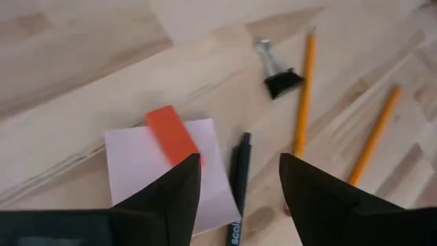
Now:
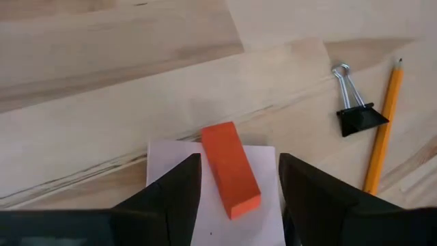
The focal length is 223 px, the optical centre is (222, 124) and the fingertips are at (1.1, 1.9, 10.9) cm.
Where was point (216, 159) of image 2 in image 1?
[162, 137]
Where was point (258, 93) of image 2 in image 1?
[192, 78]
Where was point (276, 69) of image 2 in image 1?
[205, 55]
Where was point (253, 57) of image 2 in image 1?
[183, 49]
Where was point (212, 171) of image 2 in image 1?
[160, 146]
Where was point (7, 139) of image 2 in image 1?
out of view
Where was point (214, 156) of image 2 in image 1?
[160, 134]
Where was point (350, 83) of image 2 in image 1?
[272, 54]
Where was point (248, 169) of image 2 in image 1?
[188, 139]
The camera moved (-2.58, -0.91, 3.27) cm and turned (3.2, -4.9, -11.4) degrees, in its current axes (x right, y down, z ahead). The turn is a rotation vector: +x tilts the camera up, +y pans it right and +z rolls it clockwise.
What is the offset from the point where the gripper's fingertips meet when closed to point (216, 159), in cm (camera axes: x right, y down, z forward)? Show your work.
Same point in image 1: (162, 137)
Lens distortion: small
With the camera's turn undone = (162, 137) rotated by (-3.2, 4.9, 11.4) degrees = (179, 139)
Disparity in x = 179 − 216 = -37 px
Pixels from centre = 179 − 222 = -43 px
Depth = (focal length × move right − pixels from centre × move ahead) / disparity = (223 × (-2.58) − (-43) × 3.27) / (-37) = (-575.34 − (-140.61)) / (-37) = -434.73 / (-37) = 11.7 cm
Right of the camera = (x − centre x) × depth / focal length = (216 − 222) × 11.7 / 223 = -0.3 cm
Down from the camera = (y − centre y) × depth / focal length = (159 − 124) × 11.7 / 223 = 1.8 cm
Offset = (right, down, depth) − fingertips = (-0.3, 1.8, 11.7) − (1.1, 1.9, 10.9) = (-1.4, -0.1, 0.8) cm
Between the fingers? maybe
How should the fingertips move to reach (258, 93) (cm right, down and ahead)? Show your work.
Same point in image 1: (192, 78)
Lens distortion: small
With the camera's turn undone = (192, 78) rotated by (-3.2, 4.9, 11.4) degrees = (220, 88)
Disparity in x = 220 − 258 = -38 px
Pixels from centre = 220 − 222 = -2 px
Depth = (focal length × move right − pixels from centre × move ahead) / disparity = (223 × (-2.58) − (-2) × 3.27) / (-38) = (-575.34 − (-6.54)) / (-38) = -568.8 / (-38) = 15.0 cm
Right of the camera = (x − centre x) × depth / focal length = (258 − 222) × 15.0 / 223 = 2.4 cm
Down from the camera = (y − centre y) × depth / focal length = (93 − 124) × 15.0 / 223 = -2.1 cm
Offset = (right, down, depth) − fingertips = (2.4, -2.1, 15.0) − (1.1, 1.9, 10.9) = (1.3, -4.0, 4.1) cm
Between the fingers? no
